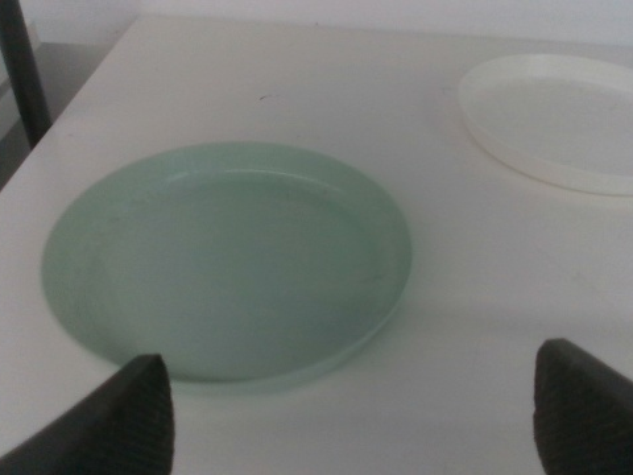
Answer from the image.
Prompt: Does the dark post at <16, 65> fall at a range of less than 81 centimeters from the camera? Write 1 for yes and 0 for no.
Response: 1

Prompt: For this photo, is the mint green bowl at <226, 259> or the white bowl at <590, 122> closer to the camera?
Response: the mint green bowl

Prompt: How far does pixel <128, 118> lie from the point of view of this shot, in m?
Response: approximately 0.45 meters

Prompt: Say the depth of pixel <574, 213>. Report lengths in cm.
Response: approximately 36 centimeters

